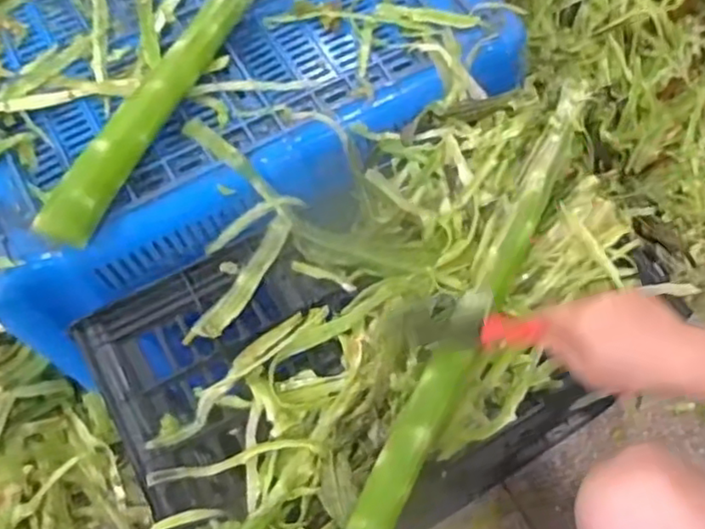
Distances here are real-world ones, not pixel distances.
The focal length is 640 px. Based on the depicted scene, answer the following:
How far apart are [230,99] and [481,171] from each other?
0.827 feet

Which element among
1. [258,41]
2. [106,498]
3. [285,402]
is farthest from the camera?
[106,498]

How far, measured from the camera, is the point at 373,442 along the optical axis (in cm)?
51.9

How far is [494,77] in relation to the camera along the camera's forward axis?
68.4cm

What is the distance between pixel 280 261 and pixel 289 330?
0.07 metres

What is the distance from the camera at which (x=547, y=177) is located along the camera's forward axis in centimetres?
58.2

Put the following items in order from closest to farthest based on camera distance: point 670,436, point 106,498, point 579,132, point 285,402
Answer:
point 285,402 → point 579,132 → point 670,436 → point 106,498

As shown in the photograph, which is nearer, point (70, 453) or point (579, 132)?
point (579, 132)

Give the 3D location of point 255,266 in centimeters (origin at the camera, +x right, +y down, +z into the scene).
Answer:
(-8.3, 0.4, 62.1)

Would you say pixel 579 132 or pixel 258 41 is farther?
pixel 258 41

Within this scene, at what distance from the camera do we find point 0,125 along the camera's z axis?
0.69m

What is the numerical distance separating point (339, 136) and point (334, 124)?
1.2 centimetres

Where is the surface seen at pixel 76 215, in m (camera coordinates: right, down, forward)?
(-0.219, -0.037, 0.587)

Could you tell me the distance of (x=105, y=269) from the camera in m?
0.64

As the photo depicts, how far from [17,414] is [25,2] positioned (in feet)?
1.52

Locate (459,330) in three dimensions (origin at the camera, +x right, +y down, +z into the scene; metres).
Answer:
(0.092, 0.056, 0.527)

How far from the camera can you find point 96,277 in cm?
63.9

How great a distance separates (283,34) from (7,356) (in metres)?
0.52

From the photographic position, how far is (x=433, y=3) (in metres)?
0.71

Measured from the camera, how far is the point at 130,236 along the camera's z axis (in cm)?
63.2

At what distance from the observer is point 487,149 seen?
0.63 m

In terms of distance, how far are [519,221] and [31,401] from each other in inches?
25.59
